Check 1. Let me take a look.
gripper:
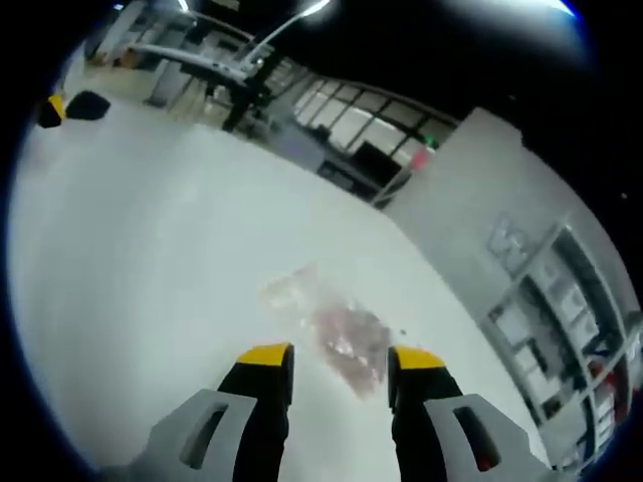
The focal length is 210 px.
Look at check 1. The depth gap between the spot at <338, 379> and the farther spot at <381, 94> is 10.7 ft.
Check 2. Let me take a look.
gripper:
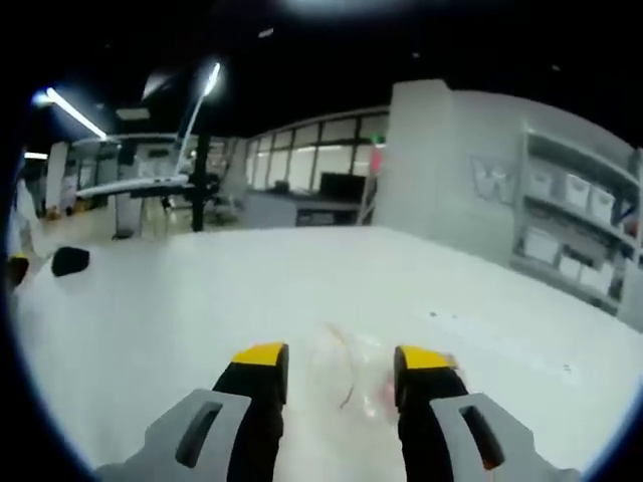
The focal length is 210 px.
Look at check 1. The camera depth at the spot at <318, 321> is 0.6 ft.
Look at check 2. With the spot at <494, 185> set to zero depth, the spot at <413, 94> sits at 1.0 ft.
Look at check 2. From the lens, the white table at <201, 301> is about 0.7 ft away.
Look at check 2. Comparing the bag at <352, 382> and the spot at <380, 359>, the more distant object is the spot at <380, 359>.
